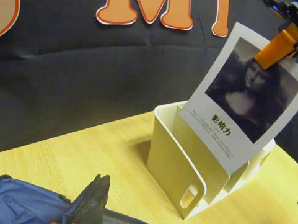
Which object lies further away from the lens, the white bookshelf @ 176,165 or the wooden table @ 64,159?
wooden table
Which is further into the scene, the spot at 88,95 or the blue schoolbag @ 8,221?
spot at 88,95
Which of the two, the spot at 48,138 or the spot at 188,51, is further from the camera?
spot at 188,51
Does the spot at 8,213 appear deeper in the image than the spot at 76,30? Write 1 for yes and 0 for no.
0
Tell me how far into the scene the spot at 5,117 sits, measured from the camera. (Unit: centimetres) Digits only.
45
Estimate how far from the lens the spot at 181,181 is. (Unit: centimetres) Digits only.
45
